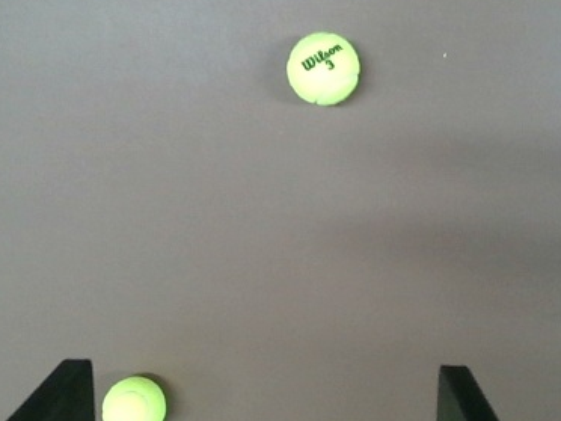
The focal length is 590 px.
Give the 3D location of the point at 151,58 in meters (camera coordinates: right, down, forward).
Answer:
(-0.133, -0.158, 0.600)

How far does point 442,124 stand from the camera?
588 mm

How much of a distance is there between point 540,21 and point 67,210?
53.1 centimetres

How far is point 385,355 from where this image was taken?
0.651 metres

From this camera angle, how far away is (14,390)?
0.703 m

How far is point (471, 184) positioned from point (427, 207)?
0.051 meters

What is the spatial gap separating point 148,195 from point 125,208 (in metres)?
0.030

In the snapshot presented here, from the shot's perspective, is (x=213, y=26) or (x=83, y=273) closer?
(x=213, y=26)

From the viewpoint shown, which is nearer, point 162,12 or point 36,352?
point 162,12

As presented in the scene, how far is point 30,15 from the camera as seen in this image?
60.1cm

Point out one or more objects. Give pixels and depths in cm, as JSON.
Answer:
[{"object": "Wilson-marked ball", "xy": [326, 68], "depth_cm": 52.5}]

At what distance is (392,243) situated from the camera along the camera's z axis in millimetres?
621

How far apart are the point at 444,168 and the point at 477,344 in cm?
20.0

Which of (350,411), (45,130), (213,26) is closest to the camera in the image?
(213,26)

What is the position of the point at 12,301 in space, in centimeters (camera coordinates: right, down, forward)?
(-30.2, 10.2, 67.7)

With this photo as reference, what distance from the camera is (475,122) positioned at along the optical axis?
585 mm

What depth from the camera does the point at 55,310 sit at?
0.675m

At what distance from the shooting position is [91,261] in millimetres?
658
